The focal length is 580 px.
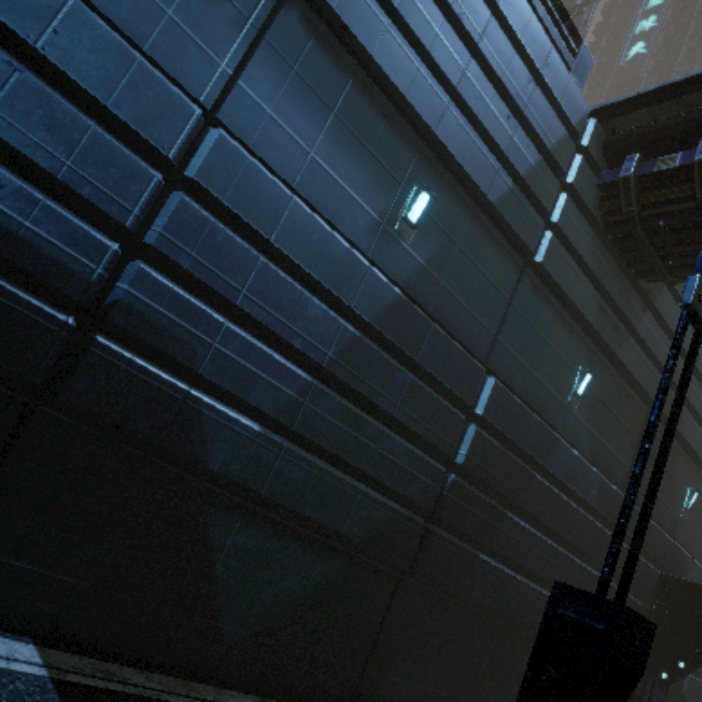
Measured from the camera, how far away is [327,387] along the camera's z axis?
8.15m

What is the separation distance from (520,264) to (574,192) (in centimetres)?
210

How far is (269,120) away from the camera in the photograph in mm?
7585

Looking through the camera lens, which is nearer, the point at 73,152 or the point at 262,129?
the point at 73,152

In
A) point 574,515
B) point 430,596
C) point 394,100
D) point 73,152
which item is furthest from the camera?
point 574,515

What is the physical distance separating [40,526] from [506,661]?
8965 millimetres

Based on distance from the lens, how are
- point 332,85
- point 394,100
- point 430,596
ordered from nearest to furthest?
point 332,85
point 394,100
point 430,596

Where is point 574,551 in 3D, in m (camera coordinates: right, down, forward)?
(4.74, 4.29, 12.03)

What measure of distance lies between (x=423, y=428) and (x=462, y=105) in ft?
17.2

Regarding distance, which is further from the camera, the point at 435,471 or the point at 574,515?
the point at 574,515

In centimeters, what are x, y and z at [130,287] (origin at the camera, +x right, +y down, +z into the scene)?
(-238, -66, 627)

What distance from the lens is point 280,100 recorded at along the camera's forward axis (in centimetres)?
768

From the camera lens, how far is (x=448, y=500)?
30.9ft

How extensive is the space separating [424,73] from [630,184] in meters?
4.95

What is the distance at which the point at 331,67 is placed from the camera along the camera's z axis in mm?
8184

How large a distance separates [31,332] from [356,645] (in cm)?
631

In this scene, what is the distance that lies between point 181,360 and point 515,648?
885 cm

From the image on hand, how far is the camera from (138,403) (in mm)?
6305

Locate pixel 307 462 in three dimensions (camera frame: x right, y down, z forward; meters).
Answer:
(-0.59, 1.53, 7.69)

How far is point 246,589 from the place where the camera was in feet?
24.1

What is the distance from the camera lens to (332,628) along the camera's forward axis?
8216 mm

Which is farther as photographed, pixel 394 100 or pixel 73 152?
pixel 394 100

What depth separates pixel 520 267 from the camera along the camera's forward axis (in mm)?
10878
